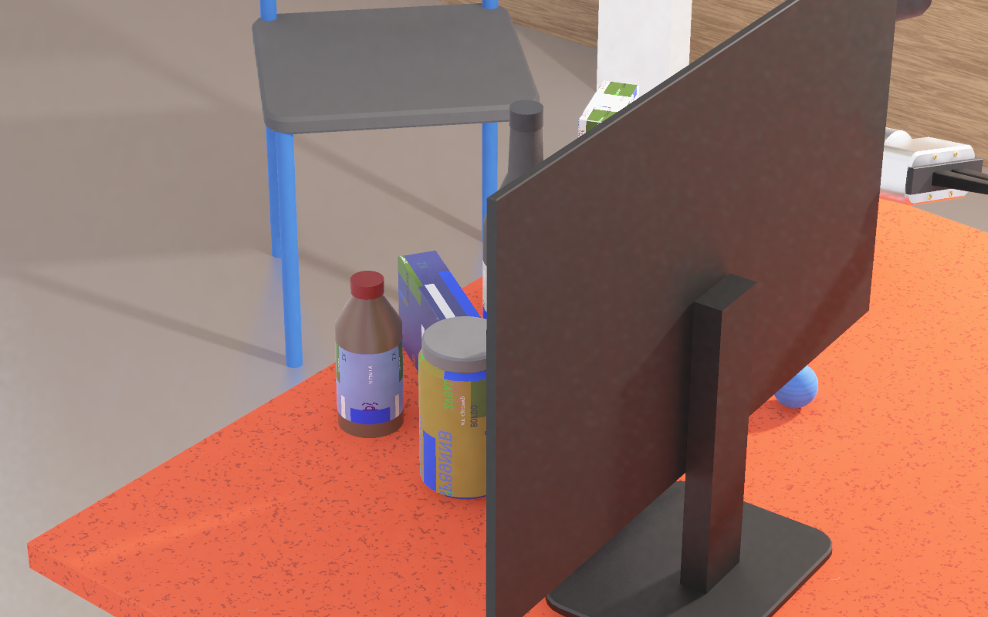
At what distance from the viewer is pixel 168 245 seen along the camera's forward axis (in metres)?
4.479

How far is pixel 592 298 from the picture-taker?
5.845 ft

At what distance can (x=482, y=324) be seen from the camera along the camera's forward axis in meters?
2.154

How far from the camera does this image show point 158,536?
212.9cm

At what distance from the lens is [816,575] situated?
2083 mm

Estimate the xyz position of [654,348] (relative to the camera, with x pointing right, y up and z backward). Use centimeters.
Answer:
(12.2, -3.0, -188.9)

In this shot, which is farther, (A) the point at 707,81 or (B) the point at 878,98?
(B) the point at 878,98

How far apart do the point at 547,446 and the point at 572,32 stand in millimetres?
3530

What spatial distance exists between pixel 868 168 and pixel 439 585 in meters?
0.513

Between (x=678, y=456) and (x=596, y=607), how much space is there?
0.486ft

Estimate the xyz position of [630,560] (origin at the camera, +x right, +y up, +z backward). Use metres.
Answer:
(0.114, -0.211, -2.084)

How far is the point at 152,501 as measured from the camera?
2.174 m

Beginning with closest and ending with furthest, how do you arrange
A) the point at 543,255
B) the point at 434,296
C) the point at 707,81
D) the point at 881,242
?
the point at 543,255
the point at 707,81
the point at 434,296
the point at 881,242

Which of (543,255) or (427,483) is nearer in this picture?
(543,255)

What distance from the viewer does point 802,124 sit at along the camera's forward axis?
6.540 feet

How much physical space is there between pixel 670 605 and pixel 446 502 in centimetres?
24.7

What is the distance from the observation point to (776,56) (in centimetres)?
191.8

